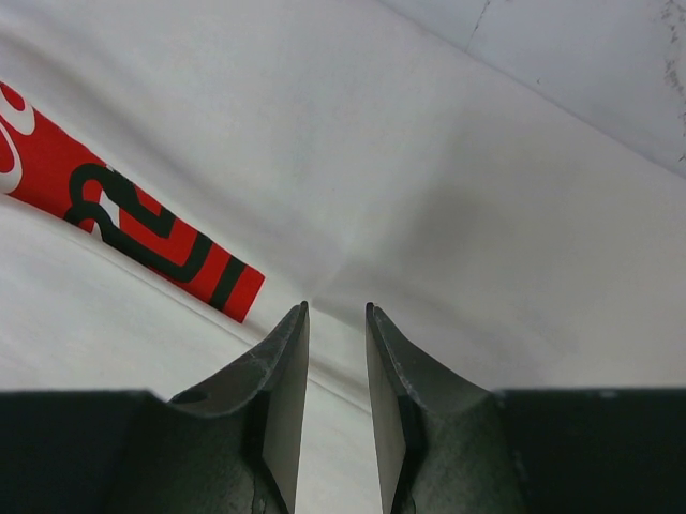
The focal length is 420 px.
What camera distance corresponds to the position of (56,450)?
32 mm

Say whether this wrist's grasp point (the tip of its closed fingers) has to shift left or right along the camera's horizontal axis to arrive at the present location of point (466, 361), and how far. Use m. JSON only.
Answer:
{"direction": "right", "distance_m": 0.054}

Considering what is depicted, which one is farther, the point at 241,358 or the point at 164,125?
the point at 164,125

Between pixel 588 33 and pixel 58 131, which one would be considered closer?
pixel 588 33

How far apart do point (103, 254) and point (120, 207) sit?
2.3cm

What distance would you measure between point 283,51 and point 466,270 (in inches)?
4.29

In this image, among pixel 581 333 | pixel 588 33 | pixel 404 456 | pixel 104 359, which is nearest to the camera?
pixel 404 456

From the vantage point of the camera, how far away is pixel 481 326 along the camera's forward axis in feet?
0.550

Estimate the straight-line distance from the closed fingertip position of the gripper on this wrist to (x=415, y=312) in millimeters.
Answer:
39

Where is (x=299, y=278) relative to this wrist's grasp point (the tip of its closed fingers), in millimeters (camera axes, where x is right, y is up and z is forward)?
(-15, 12, 27)

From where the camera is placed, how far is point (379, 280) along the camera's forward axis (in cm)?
17.0

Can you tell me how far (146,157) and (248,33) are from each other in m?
0.066

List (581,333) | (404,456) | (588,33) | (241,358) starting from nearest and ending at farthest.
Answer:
(404,456)
(241,358)
(588,33)
(581,333)

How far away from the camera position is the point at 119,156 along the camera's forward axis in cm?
17.7

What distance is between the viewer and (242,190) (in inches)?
6.75

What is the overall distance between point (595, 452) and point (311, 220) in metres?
0.145

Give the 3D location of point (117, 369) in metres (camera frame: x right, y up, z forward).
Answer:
(-0.109, -0.054, 0.202)

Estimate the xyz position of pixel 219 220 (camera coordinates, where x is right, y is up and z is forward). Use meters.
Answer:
(-0.051, 0.016, 0.176)

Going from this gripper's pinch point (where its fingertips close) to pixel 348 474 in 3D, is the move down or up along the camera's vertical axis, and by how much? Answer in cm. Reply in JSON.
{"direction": "down", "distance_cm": 8.0}

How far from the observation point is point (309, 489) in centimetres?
19.9

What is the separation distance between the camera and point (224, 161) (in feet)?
0.558

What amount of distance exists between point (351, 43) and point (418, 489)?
0.475ft

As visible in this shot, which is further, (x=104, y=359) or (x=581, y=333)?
(x=104, y=359)

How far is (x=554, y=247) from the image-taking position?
15.7 cm

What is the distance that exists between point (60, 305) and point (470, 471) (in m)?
0.216

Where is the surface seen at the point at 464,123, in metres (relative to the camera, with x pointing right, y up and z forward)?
(0.045, 0.049, 0.152)

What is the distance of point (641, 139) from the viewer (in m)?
0.144
